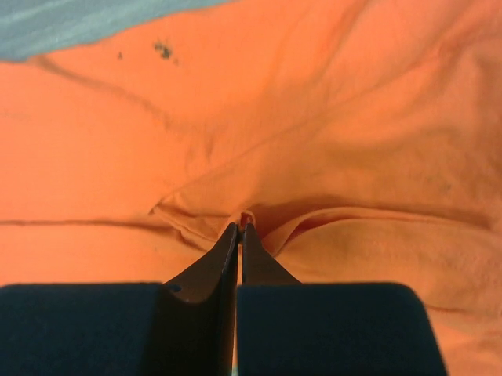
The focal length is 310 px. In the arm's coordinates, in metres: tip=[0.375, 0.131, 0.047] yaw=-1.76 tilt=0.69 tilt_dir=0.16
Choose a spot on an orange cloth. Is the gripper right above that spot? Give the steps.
Orange cloth: pixel (337, 124)
Spot straight below the gripper: (249, 220)
Offset right in the picture: about 0.043 m
Offset up in the picture: about 0.049 m
Picture right, in the arm's axes = (cos(yaw), sin(yaw)) = (cos(-1.76), sin(-1.76)) = (-0.188, -0.982)
Picture up, in the arm's axes = (-sin(yaw), cos(yaw)) = (0.982, -0.188)
Move = offset right * picture right + offset up * picture up = 0.043 * (-0.188, -0.982) + 0.049 * (0.982, -0.188) = (0.040, -0.051) m
Target = tip + move = (0.375, 0.131) + (0.040, -0.051) = (0.415, 0.080) m
Length of the move = sqrt(0.040^2 + (-0.051)^2) = 0.065 m
Lined up (within 0.02 m)? 0.065 >= 0.02, so no
